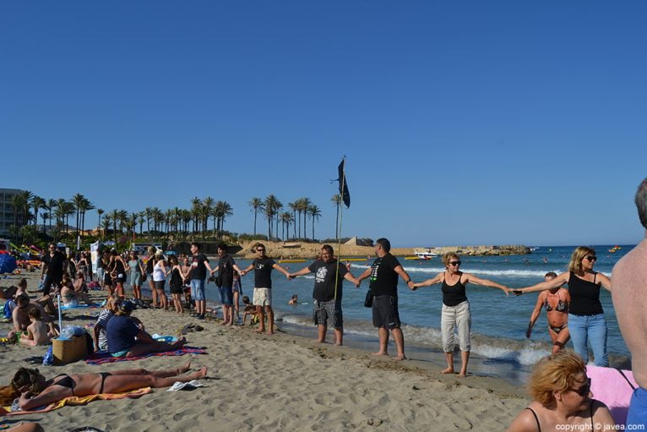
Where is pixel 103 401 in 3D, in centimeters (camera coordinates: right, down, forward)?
(-246, 208, 552)

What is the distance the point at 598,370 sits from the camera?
3039 mm

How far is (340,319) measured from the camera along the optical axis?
9.41 metres

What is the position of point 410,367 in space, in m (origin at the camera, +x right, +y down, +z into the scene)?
(1.37, 2.36, 7.71)

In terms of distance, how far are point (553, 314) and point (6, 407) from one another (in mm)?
7005

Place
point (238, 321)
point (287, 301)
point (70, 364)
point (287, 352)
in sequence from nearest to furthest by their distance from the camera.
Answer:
point (70, 364) < point (287, 352) < point (238, 321) < point (287, 301)

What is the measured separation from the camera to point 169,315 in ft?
44.0

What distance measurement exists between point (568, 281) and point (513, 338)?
6515 mm

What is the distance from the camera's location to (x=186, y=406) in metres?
5.36

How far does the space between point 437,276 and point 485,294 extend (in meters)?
16.7

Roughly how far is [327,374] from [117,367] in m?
3.04

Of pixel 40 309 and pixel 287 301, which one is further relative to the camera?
pixel 287 301

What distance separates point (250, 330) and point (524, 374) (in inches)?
230

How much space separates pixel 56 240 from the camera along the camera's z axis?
7931 centimetres

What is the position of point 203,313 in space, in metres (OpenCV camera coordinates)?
(-3.22, 2.60, 13.20)

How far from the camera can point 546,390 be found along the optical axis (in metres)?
2.61

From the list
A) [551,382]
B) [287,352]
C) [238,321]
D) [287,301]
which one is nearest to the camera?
[551,382]

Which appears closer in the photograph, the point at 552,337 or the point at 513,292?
the point at 513,292

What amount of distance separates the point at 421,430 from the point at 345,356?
3776 millimetres

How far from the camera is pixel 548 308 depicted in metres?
7.18

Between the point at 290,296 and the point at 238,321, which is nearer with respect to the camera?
the point at 238,321

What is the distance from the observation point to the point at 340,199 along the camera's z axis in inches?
395

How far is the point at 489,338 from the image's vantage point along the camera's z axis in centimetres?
1117
